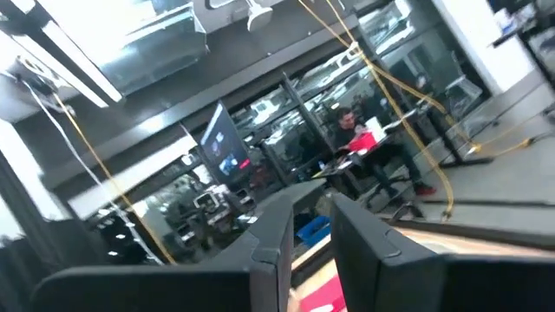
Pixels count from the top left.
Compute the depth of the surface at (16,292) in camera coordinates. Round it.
about 2.0 metres

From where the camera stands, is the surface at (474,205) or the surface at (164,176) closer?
the surface at (474,205)

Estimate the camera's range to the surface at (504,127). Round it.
about 3.7 metres

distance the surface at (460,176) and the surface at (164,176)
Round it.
about 3.6 metres

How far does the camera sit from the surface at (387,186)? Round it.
about 3.3 metres

